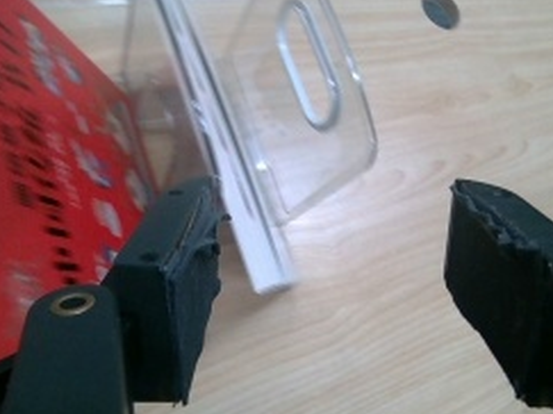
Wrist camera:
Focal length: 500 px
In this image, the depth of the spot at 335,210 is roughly 399 millimeters.
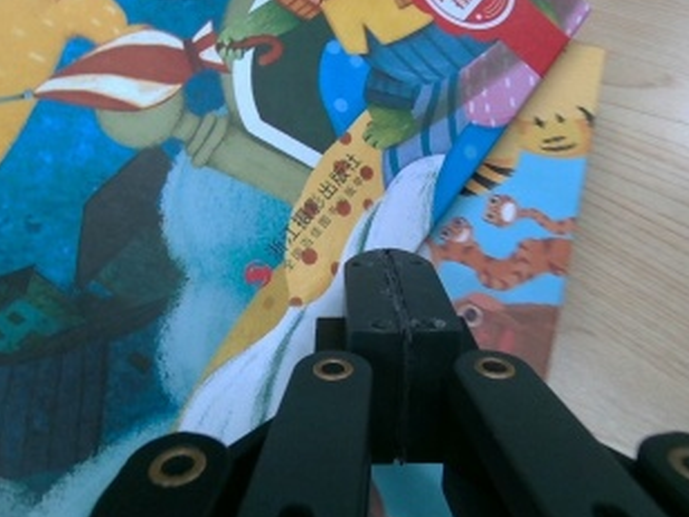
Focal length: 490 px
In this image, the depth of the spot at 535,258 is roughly 116 millimeters.
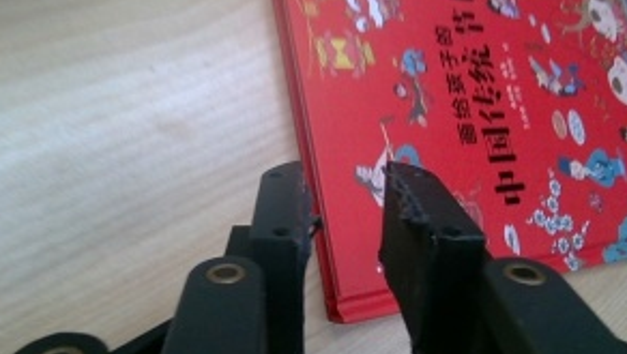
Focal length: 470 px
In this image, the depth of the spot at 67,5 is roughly 152 millimeters.
